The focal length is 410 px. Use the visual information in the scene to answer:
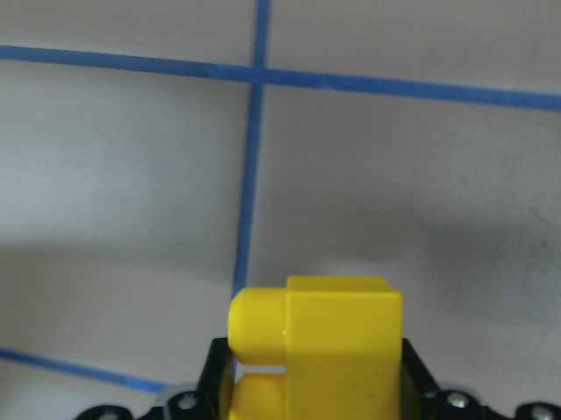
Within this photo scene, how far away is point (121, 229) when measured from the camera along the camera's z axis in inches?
11.29

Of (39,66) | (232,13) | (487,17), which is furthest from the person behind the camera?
(39,66)

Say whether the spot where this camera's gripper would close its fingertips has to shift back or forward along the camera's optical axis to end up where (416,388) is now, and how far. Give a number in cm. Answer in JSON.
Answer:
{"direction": "back", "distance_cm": 3.6}

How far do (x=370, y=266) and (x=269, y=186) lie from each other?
0.273 ft

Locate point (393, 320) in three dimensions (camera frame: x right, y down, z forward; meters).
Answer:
(0.040, 0.041, 0.149)

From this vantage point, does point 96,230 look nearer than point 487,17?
No

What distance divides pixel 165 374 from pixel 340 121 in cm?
21.6

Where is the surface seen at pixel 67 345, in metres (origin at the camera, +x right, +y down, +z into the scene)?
(-0.163, 0.102, 0.303)

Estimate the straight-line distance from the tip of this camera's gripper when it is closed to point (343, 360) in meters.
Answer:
0.014

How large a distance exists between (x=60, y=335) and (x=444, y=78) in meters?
0.321

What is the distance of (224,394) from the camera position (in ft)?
0.449

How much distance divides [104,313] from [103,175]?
10.1 centimetres

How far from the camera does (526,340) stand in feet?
0.821

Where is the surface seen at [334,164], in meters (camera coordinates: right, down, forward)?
(0.032, -0.028, 0.257)

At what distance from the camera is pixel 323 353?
151 mm

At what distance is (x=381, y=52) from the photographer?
246 mm

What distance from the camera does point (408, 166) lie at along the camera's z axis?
250mm

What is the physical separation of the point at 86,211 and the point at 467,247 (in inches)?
10.17

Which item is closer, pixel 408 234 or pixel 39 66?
pixel 408 234

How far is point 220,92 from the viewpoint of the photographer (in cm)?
26.5

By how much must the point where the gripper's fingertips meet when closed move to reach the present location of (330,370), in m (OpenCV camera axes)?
(0.005, 0.001, -0.010)

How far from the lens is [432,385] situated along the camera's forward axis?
0.120 m

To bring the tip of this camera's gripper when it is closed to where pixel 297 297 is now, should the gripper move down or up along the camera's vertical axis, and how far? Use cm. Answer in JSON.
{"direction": "up", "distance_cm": 2.6}

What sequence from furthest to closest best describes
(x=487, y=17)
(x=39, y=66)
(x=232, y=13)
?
(x=39, y=66)
(x=232, y=13)
(x=487, y=17)

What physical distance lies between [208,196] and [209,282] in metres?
0.059

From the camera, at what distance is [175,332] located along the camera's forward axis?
0.287 metres
